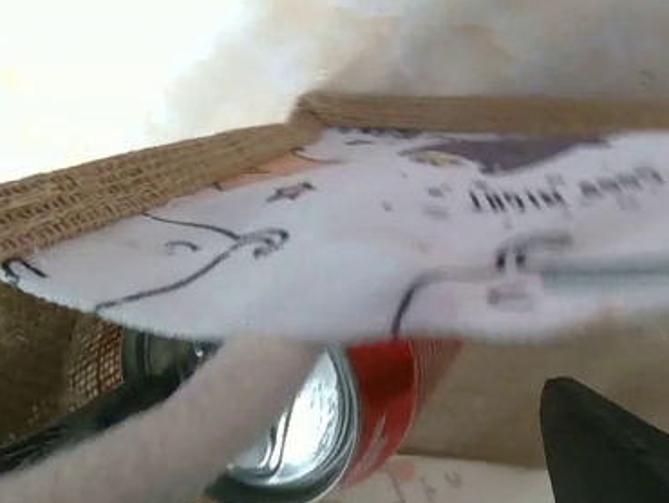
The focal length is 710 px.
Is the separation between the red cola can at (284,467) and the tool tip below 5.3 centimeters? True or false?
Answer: True
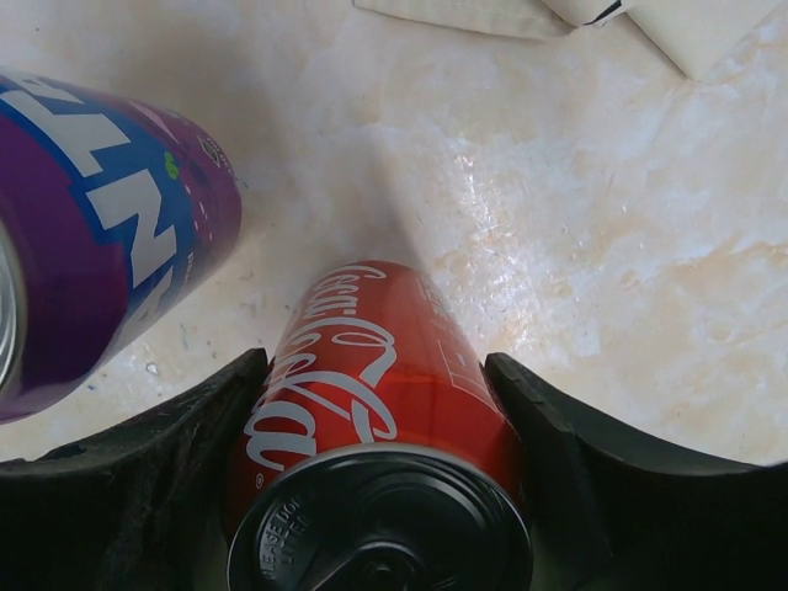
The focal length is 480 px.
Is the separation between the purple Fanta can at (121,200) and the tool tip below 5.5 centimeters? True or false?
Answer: False
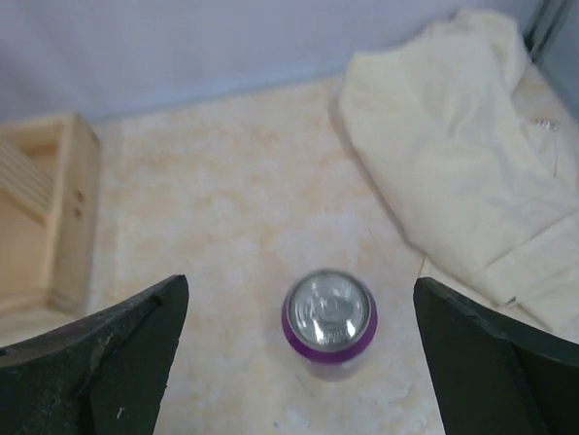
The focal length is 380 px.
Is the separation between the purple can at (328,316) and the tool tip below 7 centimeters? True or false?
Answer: False
